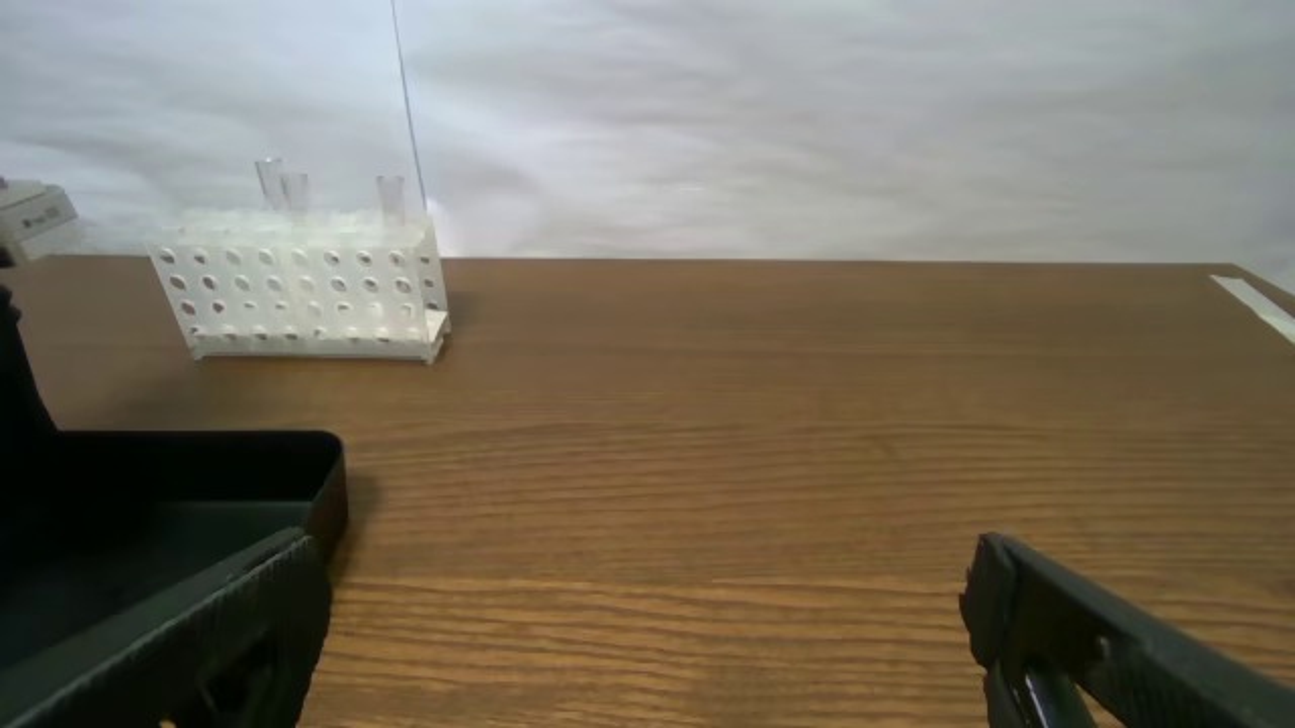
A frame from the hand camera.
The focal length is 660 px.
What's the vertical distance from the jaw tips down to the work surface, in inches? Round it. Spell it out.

seven inches

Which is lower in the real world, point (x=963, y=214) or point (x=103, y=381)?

point (x=103, y=381)

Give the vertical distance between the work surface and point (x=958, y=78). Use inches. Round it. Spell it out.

six inches

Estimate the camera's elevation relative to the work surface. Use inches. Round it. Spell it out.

ten inches

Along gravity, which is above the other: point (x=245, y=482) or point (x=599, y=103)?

point (x=599, y=103)

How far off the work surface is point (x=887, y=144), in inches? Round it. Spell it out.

four inches

